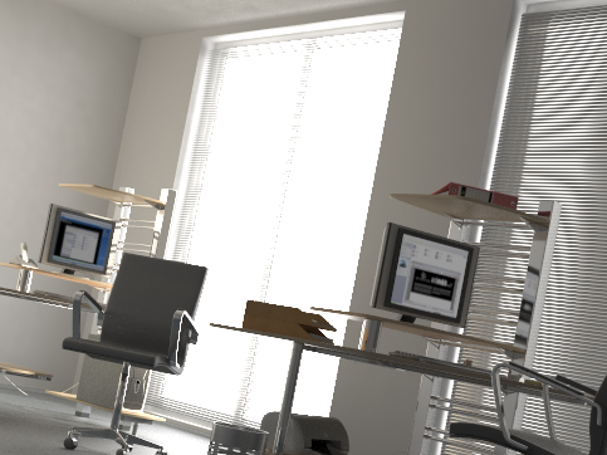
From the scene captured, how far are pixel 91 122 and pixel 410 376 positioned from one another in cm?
371

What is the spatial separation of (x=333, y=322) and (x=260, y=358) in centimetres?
68

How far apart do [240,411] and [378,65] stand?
2.47 meters

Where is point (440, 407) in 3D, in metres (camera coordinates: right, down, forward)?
(0.65, 0.86, 5.31)

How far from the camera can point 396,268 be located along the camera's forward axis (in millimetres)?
4875

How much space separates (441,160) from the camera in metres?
6.73

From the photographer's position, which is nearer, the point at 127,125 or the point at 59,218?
the point at 59,218

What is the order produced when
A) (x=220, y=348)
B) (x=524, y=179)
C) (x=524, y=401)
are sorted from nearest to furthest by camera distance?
(x=524, y=401), (x=524, y=179), (x=220, y=348)

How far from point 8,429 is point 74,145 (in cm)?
353

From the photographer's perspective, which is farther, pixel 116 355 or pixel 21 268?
pixel 21 268

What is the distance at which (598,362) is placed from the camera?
5825 millimetres

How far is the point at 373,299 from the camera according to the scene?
15.9 feet

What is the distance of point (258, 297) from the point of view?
25.6ft

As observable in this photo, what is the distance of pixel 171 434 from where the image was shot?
7312 millimetres

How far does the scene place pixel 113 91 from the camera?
901 centimetres

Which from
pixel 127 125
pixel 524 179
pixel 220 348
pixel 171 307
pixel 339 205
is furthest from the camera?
pixel 127 125

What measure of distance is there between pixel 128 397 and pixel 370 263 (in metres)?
1.70

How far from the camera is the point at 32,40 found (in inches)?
333

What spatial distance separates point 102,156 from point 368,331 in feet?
15.9

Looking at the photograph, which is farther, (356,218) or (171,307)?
(356,218)

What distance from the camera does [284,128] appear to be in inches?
316

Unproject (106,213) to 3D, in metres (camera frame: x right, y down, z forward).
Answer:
(-1.61, -0.12, 9.01)

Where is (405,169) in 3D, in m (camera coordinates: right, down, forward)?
(0.61, -0.35, 6.91)
